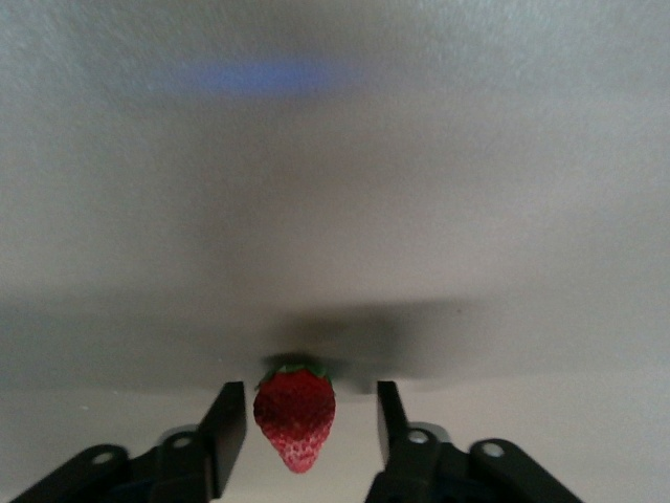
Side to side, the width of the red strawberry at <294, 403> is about 29 mm.
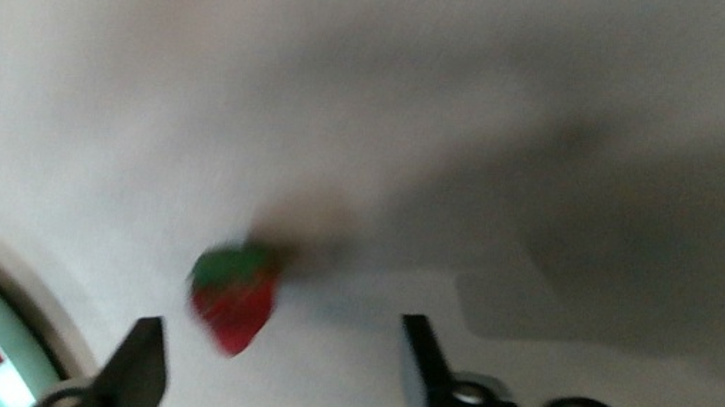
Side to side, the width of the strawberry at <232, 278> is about 34 mm.
